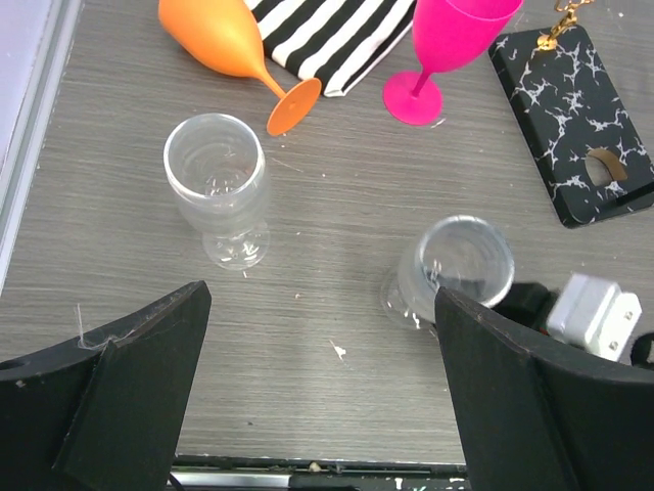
fingertip-to-pink goblet near column 455, row 31 lateral offset: right: 109 millimetres
the striped cloth near column 332, row 41 separation from fingertips: 420 millimetres
